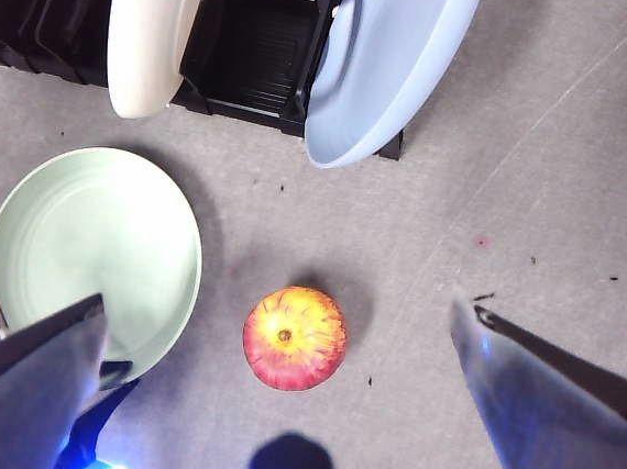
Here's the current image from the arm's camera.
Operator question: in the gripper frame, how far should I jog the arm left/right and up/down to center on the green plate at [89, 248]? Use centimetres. Left 16.8 centimetres and down 11.4 centimetres.
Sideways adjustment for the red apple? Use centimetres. Right 0.9 centimetres.
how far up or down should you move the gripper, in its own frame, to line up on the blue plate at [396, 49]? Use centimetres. Up 5.4 centimetres.
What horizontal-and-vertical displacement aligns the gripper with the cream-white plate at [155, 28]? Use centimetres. Left 7.1 centimetres and up 6.8 centimetres.
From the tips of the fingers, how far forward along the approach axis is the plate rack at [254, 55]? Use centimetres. 32.8 centimetres.
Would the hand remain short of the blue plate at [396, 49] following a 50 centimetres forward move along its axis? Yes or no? No.
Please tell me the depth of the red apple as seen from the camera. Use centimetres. 32.8 centimetres.
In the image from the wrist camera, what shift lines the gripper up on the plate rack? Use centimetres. Left 2.4 centimetres and up 4.5 centimetres.
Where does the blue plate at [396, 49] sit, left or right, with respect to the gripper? Right.
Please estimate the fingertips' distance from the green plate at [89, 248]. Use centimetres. 34.3 centimetres.
